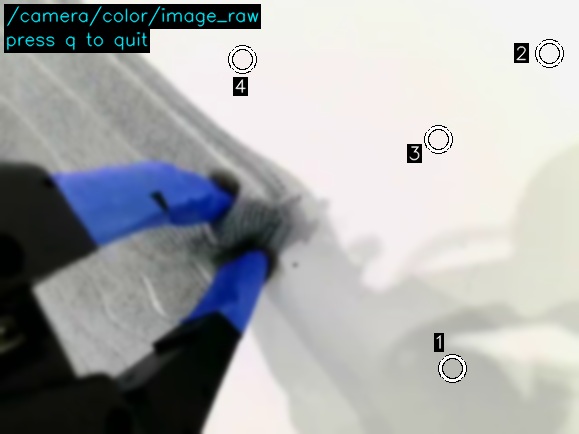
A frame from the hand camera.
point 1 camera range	13.0 cm
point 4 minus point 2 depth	2.9 cm
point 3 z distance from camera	11.2 cm
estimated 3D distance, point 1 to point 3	7.2 cm
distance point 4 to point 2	8.3 cm
